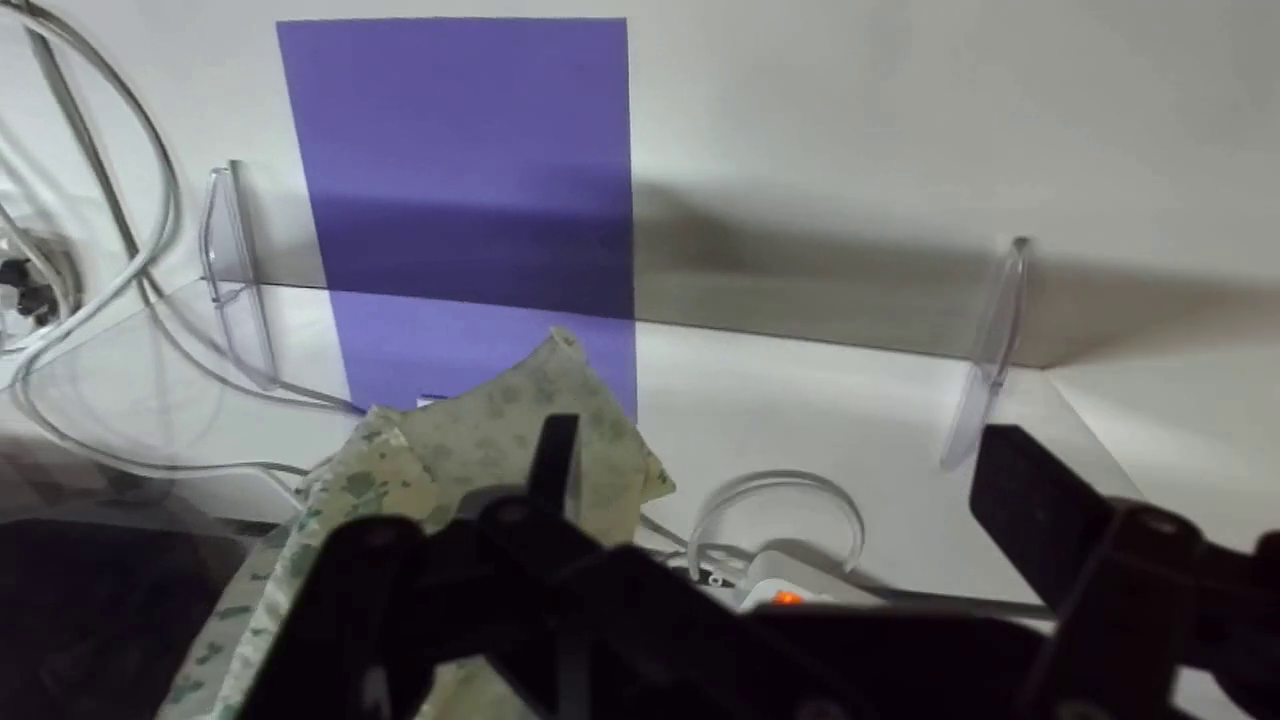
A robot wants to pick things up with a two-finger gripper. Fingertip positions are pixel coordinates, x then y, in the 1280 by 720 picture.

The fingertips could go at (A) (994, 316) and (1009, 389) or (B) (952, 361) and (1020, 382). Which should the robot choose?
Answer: B

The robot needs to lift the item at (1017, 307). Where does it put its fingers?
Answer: [[961, 343], [1042, 363]]

